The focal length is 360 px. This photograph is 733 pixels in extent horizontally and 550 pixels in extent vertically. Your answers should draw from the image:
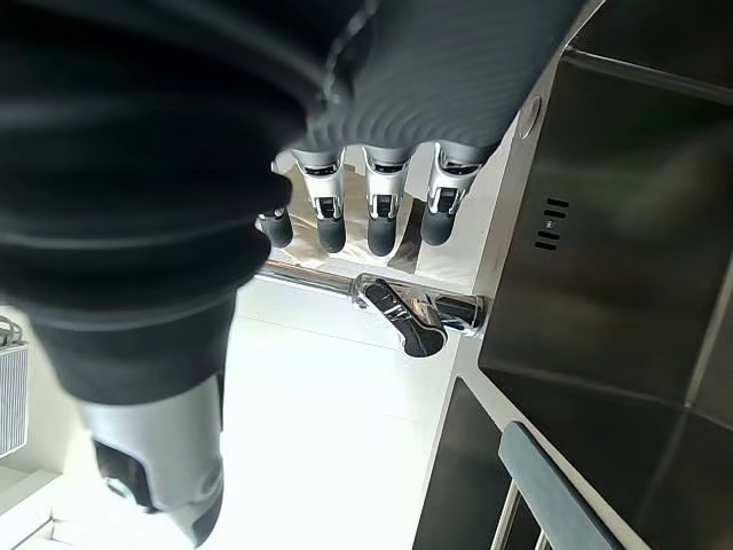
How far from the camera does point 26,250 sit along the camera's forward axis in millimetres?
45

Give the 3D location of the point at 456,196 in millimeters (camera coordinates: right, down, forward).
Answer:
(49, -43, 164)

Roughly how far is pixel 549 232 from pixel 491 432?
239mm

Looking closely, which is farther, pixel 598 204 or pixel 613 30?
pixel 598 204

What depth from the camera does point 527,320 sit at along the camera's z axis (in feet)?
1.168

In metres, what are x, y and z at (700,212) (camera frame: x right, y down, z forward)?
(0.320, -0.073, 0.326)

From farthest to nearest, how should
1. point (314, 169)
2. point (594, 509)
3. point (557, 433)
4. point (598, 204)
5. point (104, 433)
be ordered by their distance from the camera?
1. point (598, 204)
2. point (557, 433)
3. point (594, 509)
4. point (314, 169)
5. point (104, 433)

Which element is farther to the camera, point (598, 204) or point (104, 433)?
point (598, 204)

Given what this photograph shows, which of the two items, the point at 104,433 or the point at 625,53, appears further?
the point at 625,53

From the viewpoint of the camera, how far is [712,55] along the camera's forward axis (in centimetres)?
25.3

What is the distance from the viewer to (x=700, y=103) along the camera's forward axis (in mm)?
305

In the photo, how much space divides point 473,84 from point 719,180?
15.78 inches

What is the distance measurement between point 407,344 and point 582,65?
28.8cm

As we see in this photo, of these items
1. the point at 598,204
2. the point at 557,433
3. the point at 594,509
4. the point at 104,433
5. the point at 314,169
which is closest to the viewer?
the point at 104,433

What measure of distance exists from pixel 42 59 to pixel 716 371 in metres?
0.479

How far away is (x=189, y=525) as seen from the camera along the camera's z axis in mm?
77

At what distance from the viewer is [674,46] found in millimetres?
261

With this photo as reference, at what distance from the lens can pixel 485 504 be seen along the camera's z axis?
17.24 inches

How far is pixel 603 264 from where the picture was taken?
342 mm

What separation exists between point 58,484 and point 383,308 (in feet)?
6.088

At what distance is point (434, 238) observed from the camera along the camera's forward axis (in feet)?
0.647

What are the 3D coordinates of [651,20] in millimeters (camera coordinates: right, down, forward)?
(210, -189, 246)

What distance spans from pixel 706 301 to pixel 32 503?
2060 mm
